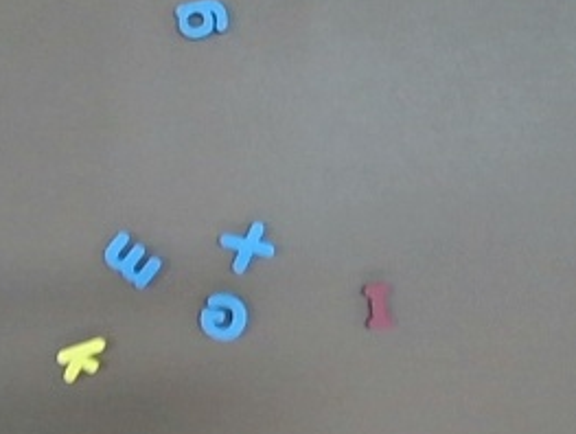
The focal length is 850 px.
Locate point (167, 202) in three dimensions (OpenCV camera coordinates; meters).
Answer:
(-0.082, -0.009, 0.582)

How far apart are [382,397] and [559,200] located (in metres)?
0.185

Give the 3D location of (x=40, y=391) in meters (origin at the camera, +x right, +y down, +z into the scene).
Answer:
(-0.172, 0.122, 0.586)

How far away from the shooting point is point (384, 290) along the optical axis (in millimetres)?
585

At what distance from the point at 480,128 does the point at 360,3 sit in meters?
0.118

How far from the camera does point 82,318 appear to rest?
1.917 feet

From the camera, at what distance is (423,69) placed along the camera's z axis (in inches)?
22.87

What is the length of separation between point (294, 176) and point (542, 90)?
180 millimetres

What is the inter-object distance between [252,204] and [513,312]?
0.197 metres

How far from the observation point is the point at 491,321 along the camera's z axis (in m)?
0.591

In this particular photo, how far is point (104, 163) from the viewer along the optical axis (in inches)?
22.81

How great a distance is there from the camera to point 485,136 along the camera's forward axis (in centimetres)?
58.4

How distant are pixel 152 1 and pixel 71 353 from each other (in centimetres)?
24.5

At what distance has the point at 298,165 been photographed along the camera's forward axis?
1.911 feet

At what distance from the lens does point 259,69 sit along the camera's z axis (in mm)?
579

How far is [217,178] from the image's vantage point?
0.582 meters

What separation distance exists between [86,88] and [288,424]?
26.9 centimetres

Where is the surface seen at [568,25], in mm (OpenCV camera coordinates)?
(191, -130, 582)
